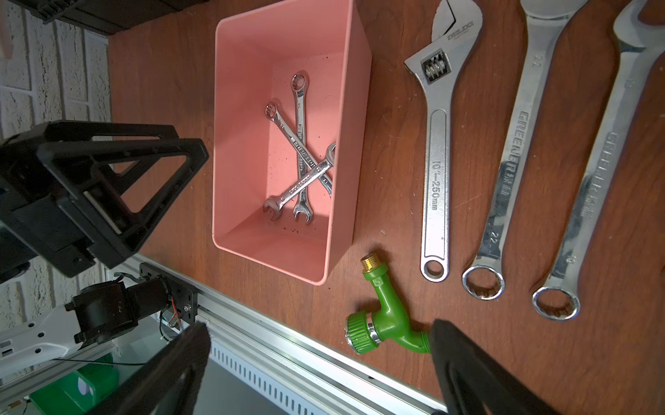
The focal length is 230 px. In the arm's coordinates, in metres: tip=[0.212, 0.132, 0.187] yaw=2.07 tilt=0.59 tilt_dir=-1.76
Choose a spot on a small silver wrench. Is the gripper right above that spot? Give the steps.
Small silver wrench: at (273, 203)
Spot straight below the gripper: (402, 239)
Error right in the image ≈ -0.172 m
Error up in the image ≈ 0.029 m
Image right, in the arm's axes = (cos(yaw), sin(yaw)) = (cos(2.07), sin(2.07)) = (-0.479, 0.878)
Image up, in the arm's axes = (-sin(yaw), cos(yaw)) = (-0.878, -0.479)
Move = error right · image right + error up · image up = -0.172 · (-0.479, 0.878) + 0.029 · (-0.878, -0.479) = (0.057, -0.165) m
New position = tip + move = (0.212, 0.132) + (0.057, -0.165) = (0.269, -0.033) m
Distance to move = √(0.057² + (-0.165)²) = 0.175 m
Lined up (within 0.02 m)? 0.175 ≥ 0.02, so no
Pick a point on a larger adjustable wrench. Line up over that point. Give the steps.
Larger adjustable wrench: at (435, 65)
Spot straight below the gripper: (402, 239)
Error right in the image ≈ 0.025 m
Error up in the image ≈ 0.157 m
Image right, in the arm's axes = (cos(yaw), sin(yaw)) = (cos(2.07), sin(2.07)) = (-0.479, 0.878)
Image up, in the arm's axes = (-sin(yaw), cos(yaw)) = (-0.878, -0.479)
Move = error right · image right + error up · image up = 0.025 · (-0.479, 0.878) + 0.157 · (-0.878, -0.479) = (-0.150, -0.053) m
New position = tip + move = (0.212, 0.132) + (-0.150, -0.053) = (0.062, 0.079) m
Distance to move = √((-0.150)² + (-0.053)²) = 0.159 m
Lined up before the move (within 0.02 m)? 0.159 ≥ 0.02, so no
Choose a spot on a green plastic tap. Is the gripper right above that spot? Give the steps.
Green plastic tap: at (370, 327)
Spot straight below the gripper: (402, 239)
Error right in the image ≈ -0.024 m
Error up in the image ≈ -0.085 m
Image right, in the arm's axes = (cos(yaw), sin(yaw)) = (cos(2.07), sin(2.07)) = (-0.479, 0.878)
Image up, in the arm's axes = (-sin(yaw), cos(yaw)) = (-0.878, -0.479)
Move = error right · image right + error up · image up = -0.024 · (-0.479, 0.878) + (-0.085) · (-0.878, -0.479) = (0.086, 0.020) m
New position = tip + move = (0.212, 0.132) + (0.086, 0.020) = (0.298, 0.152) m
Distance to move = √(0.086² + 0.020²) = 0.088 m
Lined up (within 0.02 m)? 0.088 ≥ 0.02, so no
